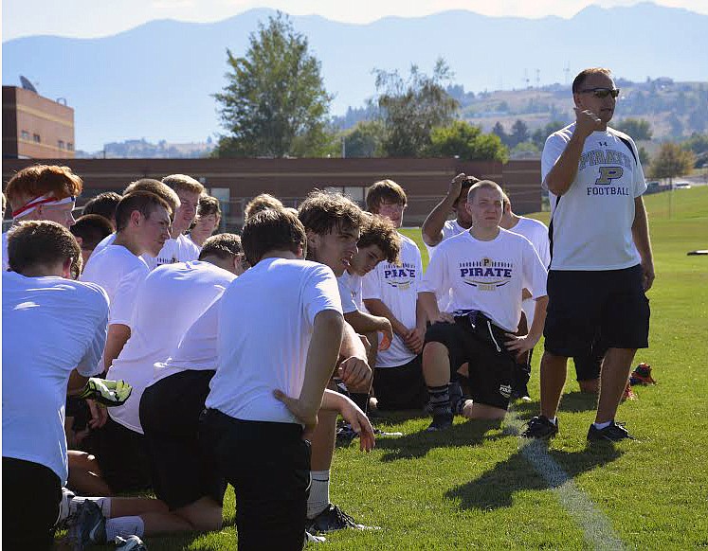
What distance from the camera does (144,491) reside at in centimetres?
1148

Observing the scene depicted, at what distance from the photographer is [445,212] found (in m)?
17.9

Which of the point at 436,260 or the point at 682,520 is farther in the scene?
the point at 436,260

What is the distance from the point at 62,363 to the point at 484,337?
8334 mm

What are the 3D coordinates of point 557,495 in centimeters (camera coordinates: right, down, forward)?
(119, 129, 1065)

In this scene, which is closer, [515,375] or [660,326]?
[515,375]

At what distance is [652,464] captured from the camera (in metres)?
11.9

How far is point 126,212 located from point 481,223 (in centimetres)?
470

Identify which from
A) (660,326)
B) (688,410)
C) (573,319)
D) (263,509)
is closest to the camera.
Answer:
(263,509)

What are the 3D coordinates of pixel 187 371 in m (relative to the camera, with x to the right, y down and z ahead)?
(-0.87, 0.50, 9.51)

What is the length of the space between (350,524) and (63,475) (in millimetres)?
2596

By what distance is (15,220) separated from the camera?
1163 cm

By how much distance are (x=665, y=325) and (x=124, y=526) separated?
21.0m

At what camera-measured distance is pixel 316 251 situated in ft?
31.5

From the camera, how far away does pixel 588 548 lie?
8.85 meters

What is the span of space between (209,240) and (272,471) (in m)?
3.23

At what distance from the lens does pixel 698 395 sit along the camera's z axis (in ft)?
55.8

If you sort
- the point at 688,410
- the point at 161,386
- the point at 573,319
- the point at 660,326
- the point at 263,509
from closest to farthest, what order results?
1. the point at 263,509
2. the point at 161,386
3. the point at 573,319
4. the point at 688,410
5. the point at 660,326

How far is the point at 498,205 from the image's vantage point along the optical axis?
15621mm

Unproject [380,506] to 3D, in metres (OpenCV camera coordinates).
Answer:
(0.15, 1.34, 10.56)

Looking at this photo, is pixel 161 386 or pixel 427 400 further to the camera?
pixel 427 400

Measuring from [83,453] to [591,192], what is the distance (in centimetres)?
432

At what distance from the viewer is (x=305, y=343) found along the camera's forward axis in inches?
308
